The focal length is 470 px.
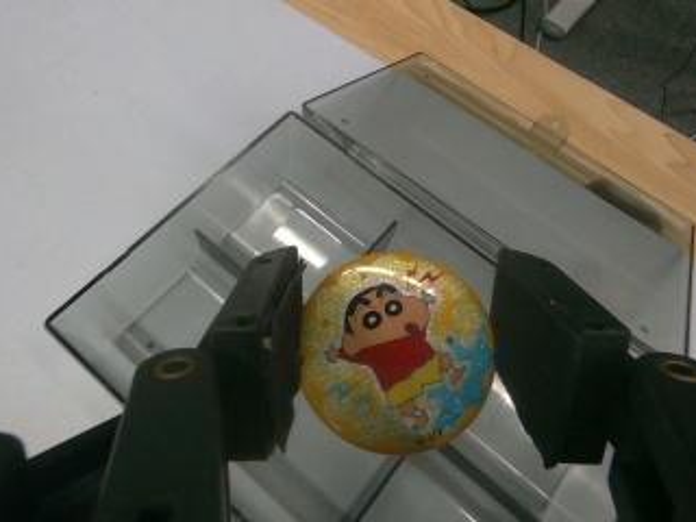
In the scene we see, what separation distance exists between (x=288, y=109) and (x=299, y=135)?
55 mm

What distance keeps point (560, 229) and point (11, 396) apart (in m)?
0.254

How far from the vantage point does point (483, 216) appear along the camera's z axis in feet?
0.772

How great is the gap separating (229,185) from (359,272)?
11.7cm

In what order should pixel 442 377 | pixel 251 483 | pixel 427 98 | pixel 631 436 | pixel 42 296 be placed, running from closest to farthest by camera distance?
pixel 631 436 → pixel 442 377 → pixel 251 483 → pixel 42 296 → pixel 427 98

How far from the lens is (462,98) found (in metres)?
0.267

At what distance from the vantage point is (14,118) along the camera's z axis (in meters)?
0.237

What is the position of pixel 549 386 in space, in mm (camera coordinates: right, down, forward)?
(32, 20, 74)

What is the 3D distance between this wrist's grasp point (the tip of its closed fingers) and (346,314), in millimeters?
25

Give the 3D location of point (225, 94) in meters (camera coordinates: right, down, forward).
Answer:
(-0.066, -0.090, 0.254)

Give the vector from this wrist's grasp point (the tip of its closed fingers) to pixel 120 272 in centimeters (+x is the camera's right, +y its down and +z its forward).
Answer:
(-9.1, -0.2, 5.8)

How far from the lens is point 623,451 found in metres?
0.065

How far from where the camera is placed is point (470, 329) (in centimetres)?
8.8

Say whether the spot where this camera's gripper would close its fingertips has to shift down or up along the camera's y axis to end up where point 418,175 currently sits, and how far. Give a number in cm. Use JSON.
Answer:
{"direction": "up", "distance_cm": 5.0}

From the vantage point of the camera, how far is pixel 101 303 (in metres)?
0.176

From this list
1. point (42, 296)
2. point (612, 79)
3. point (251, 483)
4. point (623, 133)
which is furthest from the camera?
point (612, 79)

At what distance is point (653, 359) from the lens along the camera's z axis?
67 mm

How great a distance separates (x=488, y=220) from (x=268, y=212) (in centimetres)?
10.8

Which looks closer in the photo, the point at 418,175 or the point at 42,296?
the point at 42,296

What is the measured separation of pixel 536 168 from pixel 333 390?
20.6 centimetres

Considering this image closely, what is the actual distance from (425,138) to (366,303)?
183mm

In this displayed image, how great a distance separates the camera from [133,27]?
26.7cm

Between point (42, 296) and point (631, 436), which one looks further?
point (42, 296)

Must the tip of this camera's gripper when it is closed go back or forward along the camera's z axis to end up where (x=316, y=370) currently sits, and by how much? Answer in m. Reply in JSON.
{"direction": "back", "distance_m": 0.025}

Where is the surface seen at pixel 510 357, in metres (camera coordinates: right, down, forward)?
(0.030, 0.018, 0.088)

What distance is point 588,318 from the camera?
0.070 m

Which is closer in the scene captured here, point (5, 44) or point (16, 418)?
point (16, 418)
